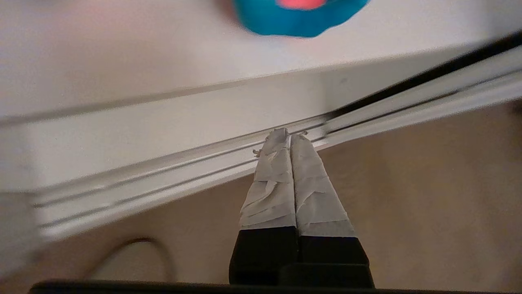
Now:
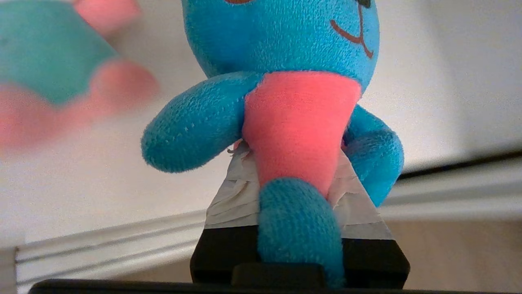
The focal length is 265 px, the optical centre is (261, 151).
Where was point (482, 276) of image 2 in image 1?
[480, 186]
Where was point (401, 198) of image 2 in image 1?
[415, 101]
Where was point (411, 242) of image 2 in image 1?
[415, 161]
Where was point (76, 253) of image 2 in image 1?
[91, 194]
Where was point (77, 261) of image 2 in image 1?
[93, 202]
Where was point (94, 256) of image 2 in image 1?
[109, 196]
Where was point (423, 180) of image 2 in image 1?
[440, 76]
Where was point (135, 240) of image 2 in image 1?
[147, 177]
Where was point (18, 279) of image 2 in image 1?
[39, 222]
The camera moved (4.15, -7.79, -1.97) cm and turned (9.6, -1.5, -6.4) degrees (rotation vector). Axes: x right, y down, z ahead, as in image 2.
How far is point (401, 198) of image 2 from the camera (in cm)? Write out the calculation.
Match in image 1: (415, 101)
Lens distortion: small
Without the rotation = (415, 101) rotated by (-9.6, 1.5, 6.4) degrees = (425, 163)
Disparity in y = 163 - 198 = -35 px
Pixels from centre = 163 - 151 = 12 px
Depth = (focal length * move down - pixels from centre * move ahead) / disparity = (265 * (-7.79) - 12 * (-1.97)) / (-35) = (-2064.35 - (-23.64)) / (-35) = -2040.71 / (-35) = 58.3 cm
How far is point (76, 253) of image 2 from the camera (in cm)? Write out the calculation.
Match in image 1: (91, 194)
Lens distortion: small
Without the rotation = (91, 194) rotated by (-9.6, 1.5, 6.4) degrees = (88, 220)
Disparity in y = 220 - 253 = -33 px
Pixels from centre = 220 - 151 = 69 px
Depth = (focal length * move down - pixels from centre * move ahead) / disparity = (265 * (-7.79) - 69 * (-1.97)) / (-33) = (-2064.35 - (-135.93)) / (-33) = -1928.42 / (-33) = 58.4 cm
